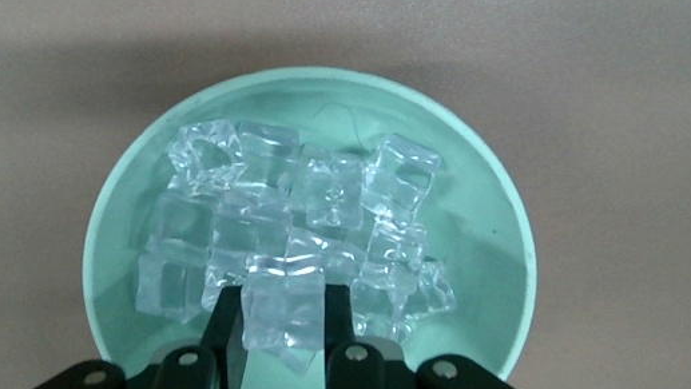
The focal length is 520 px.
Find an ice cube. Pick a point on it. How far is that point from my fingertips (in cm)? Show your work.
Where the fingertips would meet: pixel (284, 314), depth ≈ 16.4 cm
Ice cube: pixel (400, 171), depth ≈ 18.1 cm
Ahead = object depth - fingertip depth = 18.1 - 16.4 = 1.7 cm
Right of the fingertips ≈ 3.9 cm
Down from the fingertips ≈ -4.4 cm
Distance = √(ahead² + right² + down²) = √(1.7² + 3.9² + (-4.4)²) = 6.1 cm
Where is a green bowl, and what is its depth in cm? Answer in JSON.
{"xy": [344, 110], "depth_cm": 18.1}
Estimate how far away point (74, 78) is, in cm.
19.5
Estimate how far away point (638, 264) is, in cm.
21.1
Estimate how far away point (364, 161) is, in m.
0.183
